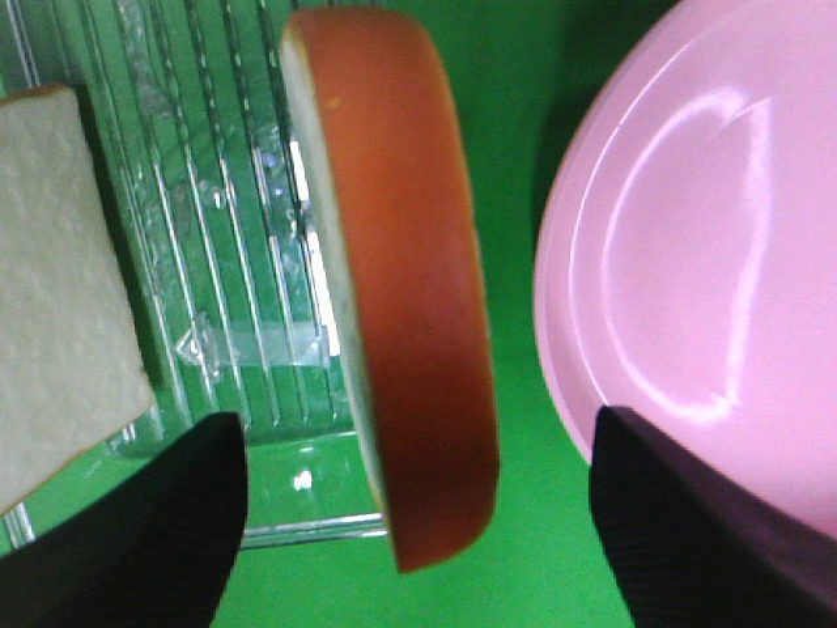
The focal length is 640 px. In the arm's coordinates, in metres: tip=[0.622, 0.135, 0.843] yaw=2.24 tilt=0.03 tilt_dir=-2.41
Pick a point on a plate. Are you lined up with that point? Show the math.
Plate: at (687, 261)
Spot straight below the gripper: (415, 455)
Gap right in the image ≈ 0.090 m
Gap up in the image ≈ 0.009 m
Image right, in the arm's axes = (cos(yaw), sin(yaw)) = (cos(2.24), sin(2.24)) = (-0.620, 0.784)
Image up, in the arm's axes = (-sin(yaw), cos(yaw)) = (-0.784, -0.620)
Move = gap right * image right + gap up * image up = 0.090 * (-0.620, 0.784) + 0.009 * (-0.784, -0.620) = (-0.063, 0.065) m
New position = tip + move = (0.622, 0.135) + (-0.063, 0.065) = (0.559, 0.200) m
Distance to move = sqrt((-0.063)^2 + 0.065^2) = 0.091 m
Lined up (within 0.02 m)? 0.091 >= 0.02, so no
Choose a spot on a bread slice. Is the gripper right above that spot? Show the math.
Bread slice: at (73, 382)
Spot straight below the gripper: (415, 455)
Gap right in the image ≈ -0.099 m
Gap up in the image ≈ -0.021 m (as if seen from straight overhead; perspective puts the point's pixel above the landing spot)
Image right, in the arm's axes = (cos(yaw), sin(yaw)) = (cos(2.24), sin(2.24)) = (-0.620, 0.784)
Image up, in the arm's axes = (-sin(yaw), cos(yaw)) = (-0.784, -0.620)
Move = gap right * image right + gap up * image up = -0.099 * (-0.620, 0.784) + (-0.021) * (-0.784, -0.620) = (0.078, -0.065) m
New position = tip + move = (0.622, 0.135) + (0.078, -0.065) = (0.700, 0.070) m
Distance to move = sqrt(0.078^2 + (-0.065)^2) = 0.102 m
Lined up (within 0.02 m)? 0.102 >= 0.02, so no
